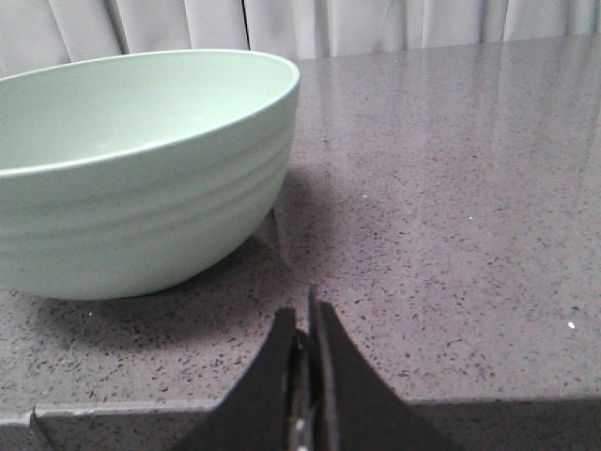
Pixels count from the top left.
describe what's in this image A pale green bowl with ridged sides sits at the left on a speckled grey-purple countertop, with dark gripper tips at the bottom edge and a white panelled surface behind.
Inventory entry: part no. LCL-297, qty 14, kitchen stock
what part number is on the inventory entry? LCL-297
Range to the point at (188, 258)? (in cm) approx. 20.2 centimeters
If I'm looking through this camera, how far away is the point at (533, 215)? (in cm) approx. 27.7 centimeters
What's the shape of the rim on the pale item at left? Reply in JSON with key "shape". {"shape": "round"}
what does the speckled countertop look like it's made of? Stone, likely granite
